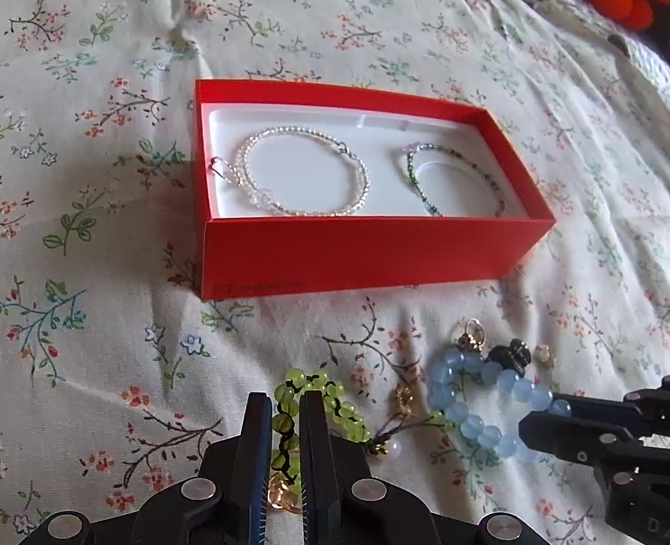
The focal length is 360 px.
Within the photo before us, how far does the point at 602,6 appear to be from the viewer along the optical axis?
2.094 feet

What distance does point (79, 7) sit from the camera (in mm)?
253

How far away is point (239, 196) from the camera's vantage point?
17.8 cm

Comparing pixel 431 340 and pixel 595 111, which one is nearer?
pixel 431 340

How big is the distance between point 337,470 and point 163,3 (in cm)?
35.6

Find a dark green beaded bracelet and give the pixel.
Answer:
[413,181]

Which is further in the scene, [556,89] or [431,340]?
[556,89]

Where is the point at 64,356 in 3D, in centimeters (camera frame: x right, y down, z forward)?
(-11.5, 3.6, 15.3)

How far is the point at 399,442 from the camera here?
0.596 ft

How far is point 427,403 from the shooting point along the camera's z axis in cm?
19.5

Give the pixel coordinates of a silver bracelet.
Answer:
(307, 212)

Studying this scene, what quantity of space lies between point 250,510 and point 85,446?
0.364 ft

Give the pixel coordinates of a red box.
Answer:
(372, 250)

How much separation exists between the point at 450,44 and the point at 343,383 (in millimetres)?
354

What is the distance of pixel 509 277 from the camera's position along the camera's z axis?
0.251m

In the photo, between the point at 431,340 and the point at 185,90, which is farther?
the point at 185,90

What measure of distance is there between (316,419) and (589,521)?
0.662 ft

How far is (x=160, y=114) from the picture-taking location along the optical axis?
9.28 inches

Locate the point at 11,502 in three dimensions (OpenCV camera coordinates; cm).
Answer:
(-12.7, 9.2, 11.5)

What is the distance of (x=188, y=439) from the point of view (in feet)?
0.505
